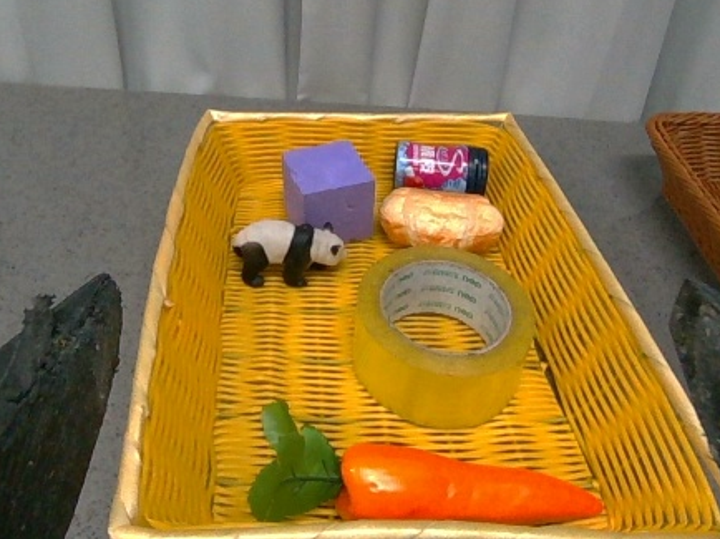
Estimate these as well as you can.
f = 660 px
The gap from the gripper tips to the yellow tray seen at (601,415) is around 334 millimeters.
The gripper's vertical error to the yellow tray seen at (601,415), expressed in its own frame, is 240 millimeters down.
